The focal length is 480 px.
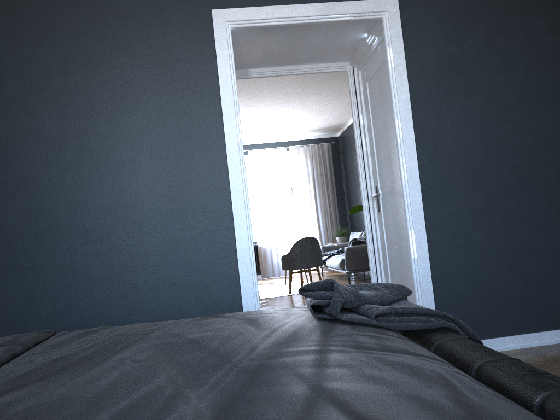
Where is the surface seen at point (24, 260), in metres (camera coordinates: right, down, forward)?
(-1.48, 0.25, 2.81)

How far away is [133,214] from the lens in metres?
2.88

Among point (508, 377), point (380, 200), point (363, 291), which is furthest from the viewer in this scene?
point (380, 200)

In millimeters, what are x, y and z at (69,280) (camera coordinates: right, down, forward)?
(-1226, 364, 2826)

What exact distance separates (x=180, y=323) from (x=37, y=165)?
1.79 meters

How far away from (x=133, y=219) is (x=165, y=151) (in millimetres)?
451

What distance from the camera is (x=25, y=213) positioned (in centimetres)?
282

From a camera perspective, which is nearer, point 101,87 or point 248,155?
point 101,87

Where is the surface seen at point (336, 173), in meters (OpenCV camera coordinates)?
(1.25, -1.00, 10.84)

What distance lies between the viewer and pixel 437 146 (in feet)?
10.1

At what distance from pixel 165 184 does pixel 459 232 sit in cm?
185

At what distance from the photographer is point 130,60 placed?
292cm

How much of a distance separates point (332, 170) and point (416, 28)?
7.58 metres

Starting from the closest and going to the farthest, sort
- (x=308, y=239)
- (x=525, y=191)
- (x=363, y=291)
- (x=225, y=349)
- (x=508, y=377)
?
(x=508, y=377), (x=225, y=349), (x=363, y=291), (x=525, y=191), (x=308, y=239)

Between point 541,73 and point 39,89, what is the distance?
10.3 feet

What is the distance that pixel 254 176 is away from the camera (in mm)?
10487

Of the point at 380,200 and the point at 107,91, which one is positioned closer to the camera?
the point at 107,91

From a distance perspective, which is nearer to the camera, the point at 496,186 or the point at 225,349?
the point at 225,349

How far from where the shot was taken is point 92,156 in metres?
2.87

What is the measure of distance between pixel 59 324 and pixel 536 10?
11.7 ft

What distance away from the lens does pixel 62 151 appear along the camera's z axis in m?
2.86

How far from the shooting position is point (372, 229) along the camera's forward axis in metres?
3.94

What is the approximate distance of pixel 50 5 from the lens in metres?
2.89
